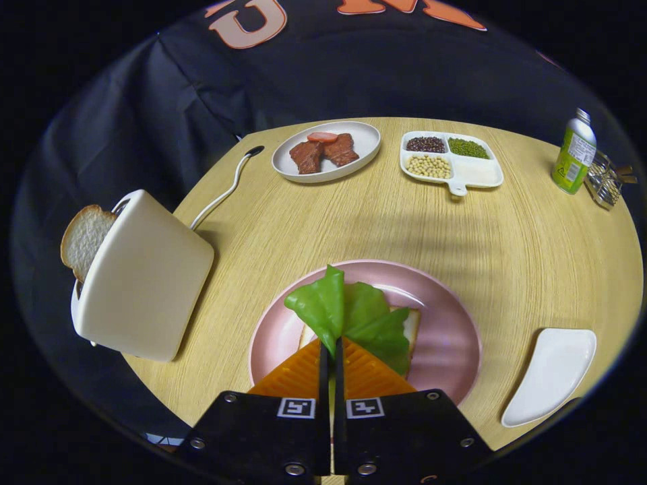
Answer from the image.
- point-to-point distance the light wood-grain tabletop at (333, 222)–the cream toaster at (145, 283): 254 mm
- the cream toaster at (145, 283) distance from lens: 187 mm
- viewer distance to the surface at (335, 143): 379 mm
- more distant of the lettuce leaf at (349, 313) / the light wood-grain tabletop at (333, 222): The light wood-grain tabletop
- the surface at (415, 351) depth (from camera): 157 mm
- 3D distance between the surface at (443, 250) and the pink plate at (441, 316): 90 mm
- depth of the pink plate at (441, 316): 162 mm
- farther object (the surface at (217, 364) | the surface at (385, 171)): The surface at (385, 171)
